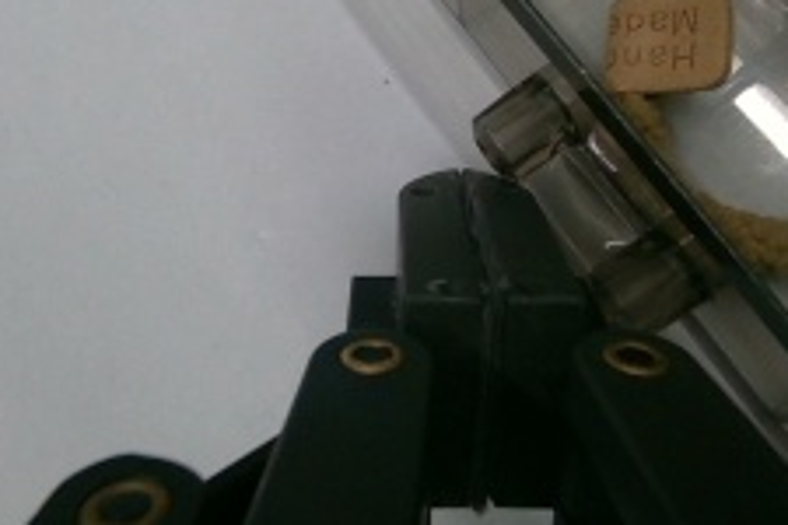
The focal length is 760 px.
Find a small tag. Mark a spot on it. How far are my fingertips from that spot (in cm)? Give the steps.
Where the fingertips would meet: pixel (440, 219), depth ≈ 11.2 cm
Small tag: pixel (667, 26), depth ≈ 10.4 cm
Forward = object depth − fingertip depth = 10.4 − 11.2 = -0.8 cm
Right of the fingertips ≈ 3.1 cm
Down from the fingertips ≈ -2.7 cm
Distance = √(forward² + right² + down²) = √((-0.8)² + 3.1² + (-2.7)²) = 4.2 cm
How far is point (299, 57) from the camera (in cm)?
12.2
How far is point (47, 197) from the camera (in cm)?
12.2
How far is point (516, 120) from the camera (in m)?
0.082
